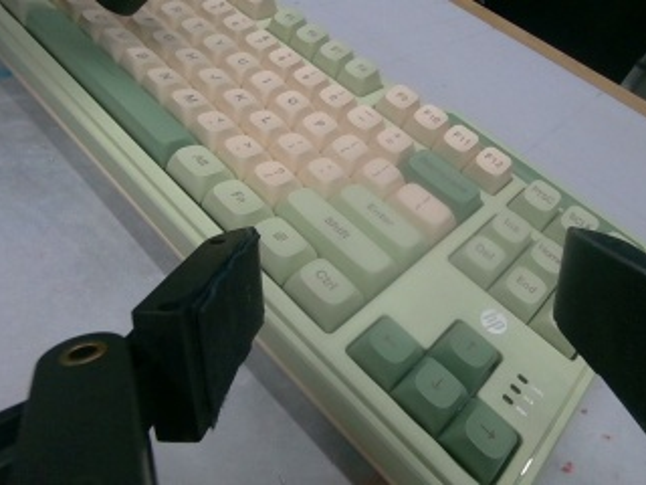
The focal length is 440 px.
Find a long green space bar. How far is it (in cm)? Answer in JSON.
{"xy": [99, 77], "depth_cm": 18.5}
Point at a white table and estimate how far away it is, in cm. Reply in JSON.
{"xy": [9, 251], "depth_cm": 15.5}
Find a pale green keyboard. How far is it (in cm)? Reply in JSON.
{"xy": [281, 172], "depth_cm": 17.4}
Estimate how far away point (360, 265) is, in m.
0.15
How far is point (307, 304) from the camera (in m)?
0.14
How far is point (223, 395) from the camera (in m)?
0.08
